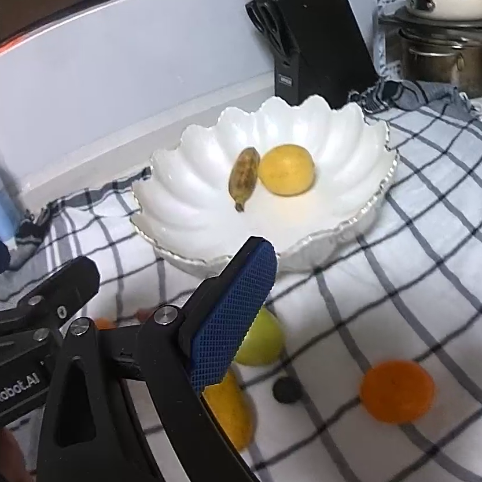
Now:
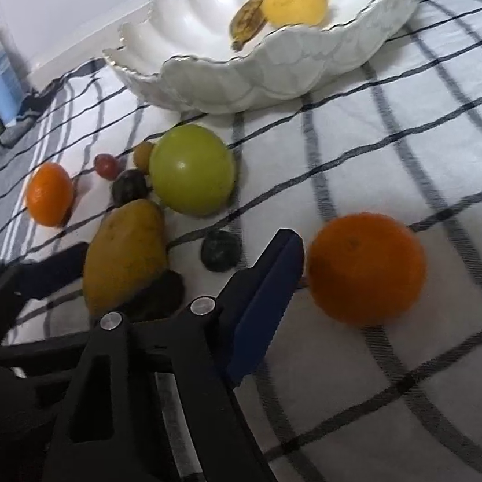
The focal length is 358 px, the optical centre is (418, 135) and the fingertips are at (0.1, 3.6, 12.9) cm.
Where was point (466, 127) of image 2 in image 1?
[440, 280]
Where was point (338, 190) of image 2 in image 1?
[358, 337]
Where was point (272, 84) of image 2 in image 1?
[294, 265]
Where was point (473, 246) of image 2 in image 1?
[457, 365]
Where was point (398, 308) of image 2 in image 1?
[420, 410]
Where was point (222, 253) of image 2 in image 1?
[291, 391]
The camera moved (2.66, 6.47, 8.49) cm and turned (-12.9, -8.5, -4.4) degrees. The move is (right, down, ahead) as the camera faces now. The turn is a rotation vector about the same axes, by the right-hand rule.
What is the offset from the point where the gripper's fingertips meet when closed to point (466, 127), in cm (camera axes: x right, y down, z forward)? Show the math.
Match in image 1: (440, 280)
Lens distortion: too large to triangulate
Depth ≈ 21.8 cm
Right of the camera = (x - centre x) · depth / focal length = (466 - 418) · 21.8 / 358 = 2.9 cm
Down from the camera = (y - centre y) · depth / focal length = (127 - 135) · 21.8 / 358 = -0.5 cm
From the fingertips = (right, down, depth) - fingertips = (2.9, -0.5, 21.8) - (0.1, 3.6, 12.9) = (2.8, -4.1, 8.9) cm
Between the fingers? no
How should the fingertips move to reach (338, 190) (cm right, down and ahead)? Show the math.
Match in image 1: (358, 337)
Lens distortion: too large to triangulate
Depth ≈ 18.4 cm
Right of the camera = (x - centre x) · depth / focal length = (338 - 418) · 18.4 / 358 = -4.1 cm
Down from the camera = (y - centre y) · depth / focal length = (190 - 135) · 18.4 / 358 = 2.8 cm
From the fingertips = (right, down, depth) - fingertips = (-4.1, 2.8, 18.4) - (0.1, 3.6, 12.9) = (-4.2, -0.8, 5.5) cm
Between the fingers? no
